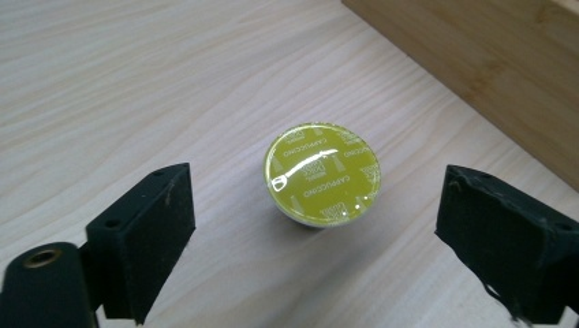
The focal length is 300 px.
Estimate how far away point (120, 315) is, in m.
0.065
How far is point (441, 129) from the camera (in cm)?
19.0
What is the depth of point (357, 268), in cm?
14.3
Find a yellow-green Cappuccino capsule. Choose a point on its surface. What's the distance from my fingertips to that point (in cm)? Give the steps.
Where the fingertips would meet: at (316, 181), depth: about 11.2 cm
Yellow-green Cappuccino capsule: at (320, 166), depth: about 13.3 cm
Forward = object depth - fingertip depth = 13.3 - 11.2 = 2.1 cm
Right of the fingertips: about 0.4 cm
Down from the fingertips: about -0.5 cm
Straight-line distance = sqrt(forward^2 + right^2 + down^2) = sqrt(2.1^2 + 0.4^2 + (-0.5)^2) = 2.2 cm
